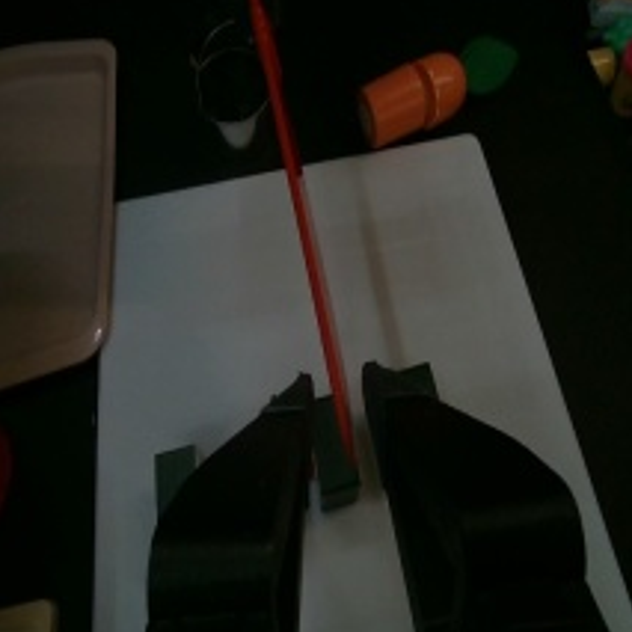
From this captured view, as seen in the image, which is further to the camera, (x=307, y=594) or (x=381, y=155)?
(x=381, y=155)

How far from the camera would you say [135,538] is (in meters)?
0.24

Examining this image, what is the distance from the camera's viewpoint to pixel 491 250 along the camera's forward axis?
0.28 meters

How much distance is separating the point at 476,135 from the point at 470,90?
0.03 metres

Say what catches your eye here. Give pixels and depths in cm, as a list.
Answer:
- flat pink tray (19,215): 30.8 cm

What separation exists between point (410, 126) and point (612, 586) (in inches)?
8.86

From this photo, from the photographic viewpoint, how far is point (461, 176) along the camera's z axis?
0.30 meters

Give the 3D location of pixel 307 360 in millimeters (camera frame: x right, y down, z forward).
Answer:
(-5, 19, 263)

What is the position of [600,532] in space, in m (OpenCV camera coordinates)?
(0.143, 0.082, 0.223)

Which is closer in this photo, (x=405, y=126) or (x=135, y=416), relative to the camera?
(x=135, y=416)

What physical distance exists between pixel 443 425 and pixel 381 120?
22.4cm

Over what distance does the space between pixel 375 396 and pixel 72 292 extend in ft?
0.77

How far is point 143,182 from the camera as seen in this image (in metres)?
0.31

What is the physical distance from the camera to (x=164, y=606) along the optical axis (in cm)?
7.1

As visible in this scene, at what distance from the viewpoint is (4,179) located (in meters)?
0.32

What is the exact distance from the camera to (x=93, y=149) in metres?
0.32

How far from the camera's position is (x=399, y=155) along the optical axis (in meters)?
0.31

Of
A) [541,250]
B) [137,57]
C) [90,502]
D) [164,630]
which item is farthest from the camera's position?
[137,57]
